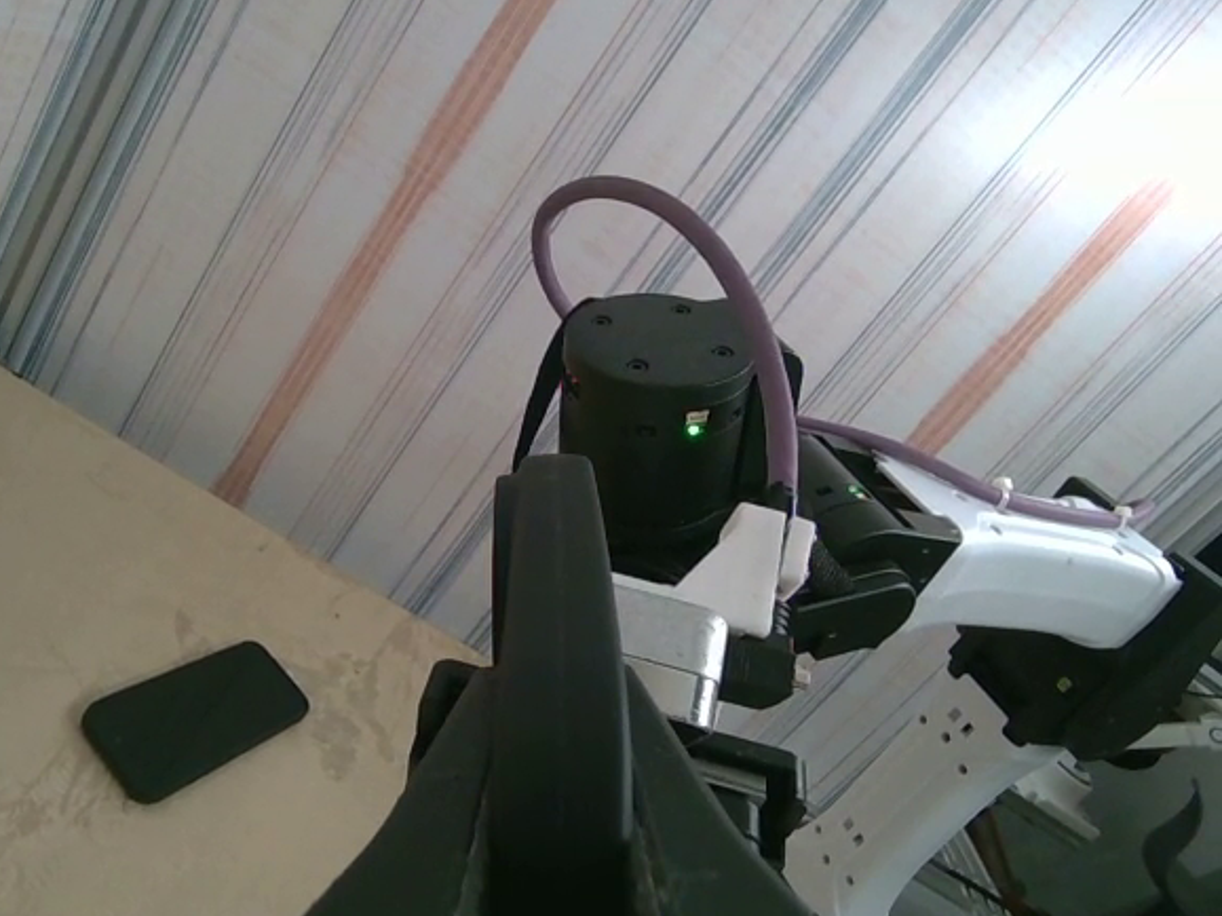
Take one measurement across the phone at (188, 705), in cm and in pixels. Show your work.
True size: about 7.3 cm
Opposite edges: (169, 671), (222, 765)
Size in pixels = sqrt((222 - 169)^2 + (765 - 671)^2) = 108 px
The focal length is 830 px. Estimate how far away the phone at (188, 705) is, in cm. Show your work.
Distance = focal length * true size / size in pixels = 830 * 7.3 / 108 = 56.1 cm
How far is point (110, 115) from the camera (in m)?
0.690
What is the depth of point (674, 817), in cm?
6.4
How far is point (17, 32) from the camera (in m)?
0.569
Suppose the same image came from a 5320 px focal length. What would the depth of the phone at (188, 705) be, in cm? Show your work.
Distance = focal length * true size / size in pixels = 5320 * 7.3 / 108 = 359.6 cm
